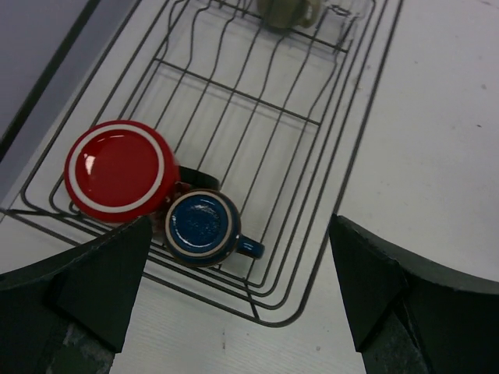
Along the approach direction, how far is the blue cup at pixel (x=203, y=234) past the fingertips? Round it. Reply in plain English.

5 centimetres ahead.

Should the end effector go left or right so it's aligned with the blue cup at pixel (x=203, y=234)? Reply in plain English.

Left for the blue cup at pixel (x=203, y=234).

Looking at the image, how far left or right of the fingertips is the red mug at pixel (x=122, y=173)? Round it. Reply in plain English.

Maybe 9 centimetres to the left.

